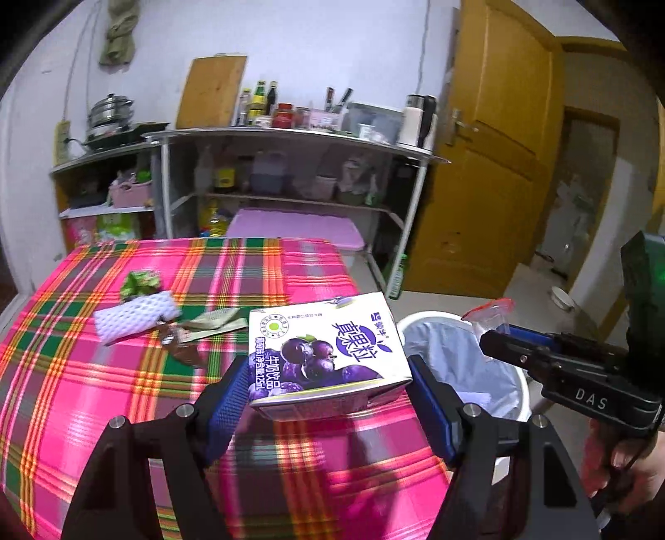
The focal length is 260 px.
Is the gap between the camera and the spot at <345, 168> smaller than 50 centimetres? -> No
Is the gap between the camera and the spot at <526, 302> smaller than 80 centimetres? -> No
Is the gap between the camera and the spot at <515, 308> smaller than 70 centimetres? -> No
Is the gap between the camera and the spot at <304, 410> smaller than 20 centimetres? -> Yes
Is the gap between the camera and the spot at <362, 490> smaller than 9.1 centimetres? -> No
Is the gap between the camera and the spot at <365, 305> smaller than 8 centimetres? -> No
